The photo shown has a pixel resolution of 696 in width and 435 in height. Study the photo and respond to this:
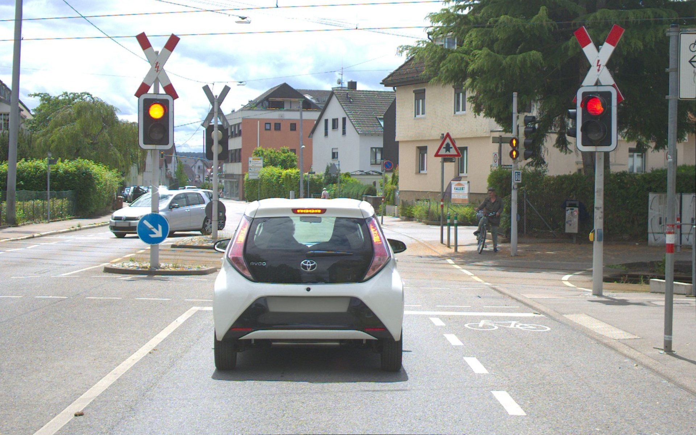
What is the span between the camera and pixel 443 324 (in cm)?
1499

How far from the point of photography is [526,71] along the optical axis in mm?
30468

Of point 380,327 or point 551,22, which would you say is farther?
point 551,22

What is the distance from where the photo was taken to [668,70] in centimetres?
3250

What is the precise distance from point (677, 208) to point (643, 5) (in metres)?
5.28

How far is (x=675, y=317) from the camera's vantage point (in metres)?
15.8

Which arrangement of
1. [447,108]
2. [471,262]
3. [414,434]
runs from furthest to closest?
1. [447,108]
2. [471,262]
3. [414,434]

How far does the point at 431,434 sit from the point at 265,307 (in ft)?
8.51

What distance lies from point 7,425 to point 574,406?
4.00 metres

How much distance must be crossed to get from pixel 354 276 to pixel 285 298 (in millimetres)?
594

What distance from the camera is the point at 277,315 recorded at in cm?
1018

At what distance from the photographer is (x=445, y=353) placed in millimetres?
12173

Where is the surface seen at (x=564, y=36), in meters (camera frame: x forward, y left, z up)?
(35.26, -6.21, 4.99)

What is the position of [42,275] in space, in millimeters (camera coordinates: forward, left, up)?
(23012, 5615, -1143)

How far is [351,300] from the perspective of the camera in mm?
10135

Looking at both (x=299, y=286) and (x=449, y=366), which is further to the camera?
(x=449, y=366)

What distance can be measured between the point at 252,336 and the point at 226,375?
0.53 m

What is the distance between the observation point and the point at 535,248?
33039 mm

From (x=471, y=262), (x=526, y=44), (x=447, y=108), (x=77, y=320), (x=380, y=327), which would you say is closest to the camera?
(x=380, y=327)

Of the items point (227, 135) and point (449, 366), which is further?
point (227, 135)

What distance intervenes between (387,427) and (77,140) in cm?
7030

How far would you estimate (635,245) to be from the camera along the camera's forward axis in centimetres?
3301

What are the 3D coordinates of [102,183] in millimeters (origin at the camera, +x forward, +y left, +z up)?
(60939, 11938, 1449)
